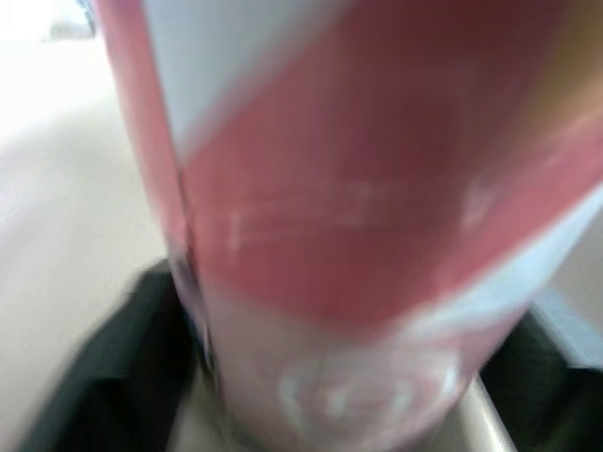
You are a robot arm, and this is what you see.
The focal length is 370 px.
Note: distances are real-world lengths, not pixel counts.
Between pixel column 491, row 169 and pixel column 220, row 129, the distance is 6.7 cm.
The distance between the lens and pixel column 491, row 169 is 9.2 cm.
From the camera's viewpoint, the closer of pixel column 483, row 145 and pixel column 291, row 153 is pixel column 291, row 153.
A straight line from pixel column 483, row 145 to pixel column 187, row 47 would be 6.8 cm long.
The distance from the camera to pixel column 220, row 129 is 6.6 cm.
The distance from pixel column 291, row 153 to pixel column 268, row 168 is 0.5 cm.
